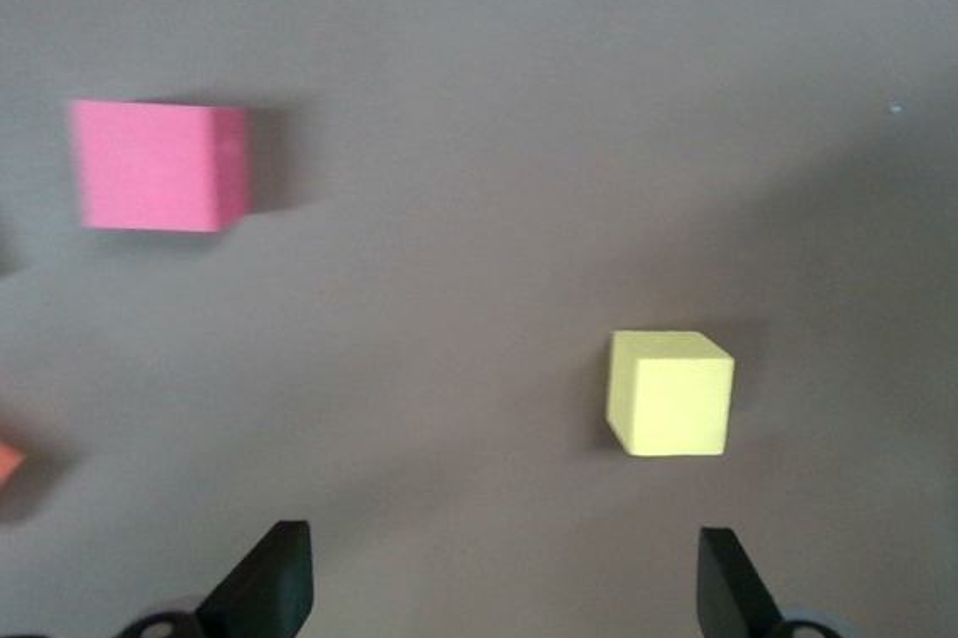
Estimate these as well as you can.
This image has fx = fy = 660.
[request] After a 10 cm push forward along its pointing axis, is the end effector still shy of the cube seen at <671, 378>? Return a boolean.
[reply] True
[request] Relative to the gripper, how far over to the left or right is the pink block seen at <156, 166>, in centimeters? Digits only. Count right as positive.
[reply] -17.9
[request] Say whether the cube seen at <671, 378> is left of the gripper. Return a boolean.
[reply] False
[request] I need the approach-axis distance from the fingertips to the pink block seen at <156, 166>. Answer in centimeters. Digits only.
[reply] 16.2
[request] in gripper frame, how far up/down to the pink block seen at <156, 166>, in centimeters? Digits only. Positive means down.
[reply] -11.8
